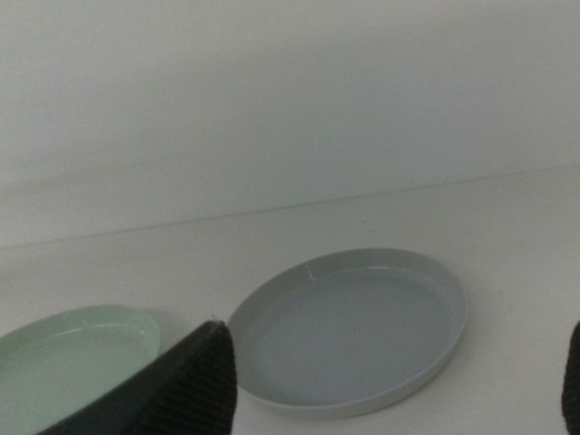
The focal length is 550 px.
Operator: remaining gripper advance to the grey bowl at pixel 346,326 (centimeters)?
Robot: Around 26.8 cm.
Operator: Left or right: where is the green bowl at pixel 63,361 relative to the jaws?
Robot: Left.
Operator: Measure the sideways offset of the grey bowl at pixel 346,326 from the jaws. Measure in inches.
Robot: Left by 1.1 in.
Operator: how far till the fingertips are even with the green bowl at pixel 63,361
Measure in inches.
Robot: Around 10.5 in.
